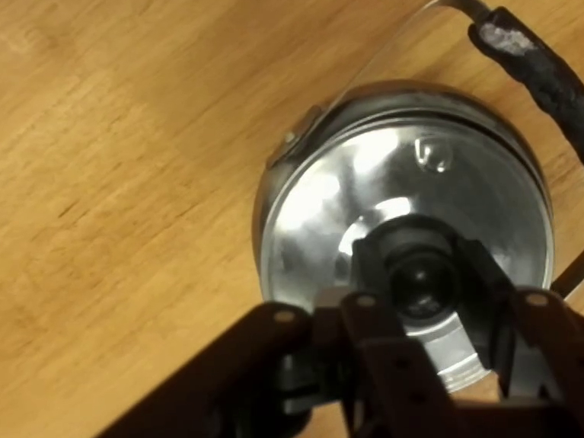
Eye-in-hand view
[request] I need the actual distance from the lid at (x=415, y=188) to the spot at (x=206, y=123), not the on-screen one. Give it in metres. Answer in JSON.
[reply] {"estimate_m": 0.116}
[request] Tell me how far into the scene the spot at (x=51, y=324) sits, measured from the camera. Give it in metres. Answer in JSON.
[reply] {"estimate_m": 0.278}
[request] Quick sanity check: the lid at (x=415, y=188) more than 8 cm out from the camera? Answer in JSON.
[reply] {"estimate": true}
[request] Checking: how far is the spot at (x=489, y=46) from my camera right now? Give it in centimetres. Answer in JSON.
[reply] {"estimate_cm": 18.3}
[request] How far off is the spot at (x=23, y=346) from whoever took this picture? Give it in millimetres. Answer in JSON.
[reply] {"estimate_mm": 281}
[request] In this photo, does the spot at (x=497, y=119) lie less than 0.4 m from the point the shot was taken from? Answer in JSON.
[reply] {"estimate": true}
